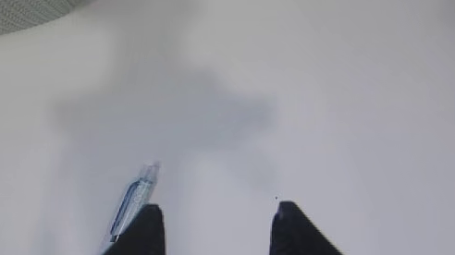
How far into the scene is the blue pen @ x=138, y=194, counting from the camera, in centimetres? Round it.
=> Close to 35 cm.
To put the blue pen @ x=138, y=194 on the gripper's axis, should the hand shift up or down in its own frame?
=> It's down.
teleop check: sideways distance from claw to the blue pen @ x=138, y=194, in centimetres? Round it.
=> Should be 6 cm left.
